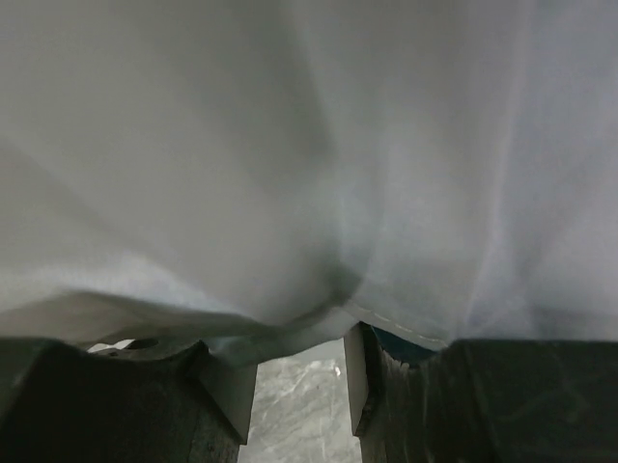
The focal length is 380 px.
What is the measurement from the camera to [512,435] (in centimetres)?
2.9

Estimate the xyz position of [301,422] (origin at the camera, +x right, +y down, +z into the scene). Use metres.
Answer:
(-0.012, 0.161, 0.314)

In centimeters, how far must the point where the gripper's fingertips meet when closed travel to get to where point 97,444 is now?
10.8

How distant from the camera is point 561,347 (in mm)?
34

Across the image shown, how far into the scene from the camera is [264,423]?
0.315 meters

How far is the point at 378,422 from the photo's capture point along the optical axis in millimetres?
63

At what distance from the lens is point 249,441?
31.2 cm

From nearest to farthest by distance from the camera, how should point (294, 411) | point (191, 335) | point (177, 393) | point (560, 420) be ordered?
point (560, 420) → point (177, 393) → point (191, 335) → point (294, 411)

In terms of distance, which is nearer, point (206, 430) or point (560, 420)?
point (560, 420)

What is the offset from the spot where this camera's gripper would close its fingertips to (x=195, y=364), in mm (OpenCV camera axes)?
(-16, 5, -83)

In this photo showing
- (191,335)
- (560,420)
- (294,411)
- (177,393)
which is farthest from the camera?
(294,411)

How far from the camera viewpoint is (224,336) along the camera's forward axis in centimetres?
8.2

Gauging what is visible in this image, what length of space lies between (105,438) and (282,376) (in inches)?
11.64

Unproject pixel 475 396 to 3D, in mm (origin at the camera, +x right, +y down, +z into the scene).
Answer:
(13, 14, 31)

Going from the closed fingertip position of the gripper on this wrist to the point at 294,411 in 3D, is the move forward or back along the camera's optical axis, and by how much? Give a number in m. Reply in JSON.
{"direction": "forward", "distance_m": 0.167}

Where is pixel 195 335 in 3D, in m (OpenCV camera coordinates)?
(-0.025, 0.022, 0.079)

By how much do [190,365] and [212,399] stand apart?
0.016 m

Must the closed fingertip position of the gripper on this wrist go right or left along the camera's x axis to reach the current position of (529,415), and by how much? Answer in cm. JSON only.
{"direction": "right", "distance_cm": 2.2}

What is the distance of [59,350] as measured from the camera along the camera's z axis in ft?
0.122

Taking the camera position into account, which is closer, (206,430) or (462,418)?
(462,418)

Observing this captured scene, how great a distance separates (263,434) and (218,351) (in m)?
0.275

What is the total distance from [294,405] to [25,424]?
1.026ft

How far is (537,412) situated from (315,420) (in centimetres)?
32.0

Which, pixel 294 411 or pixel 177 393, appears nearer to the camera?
pixel 177 393

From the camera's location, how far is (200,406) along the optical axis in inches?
2.69

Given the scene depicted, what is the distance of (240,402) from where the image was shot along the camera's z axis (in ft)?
0.331

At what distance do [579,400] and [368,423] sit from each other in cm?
4.9
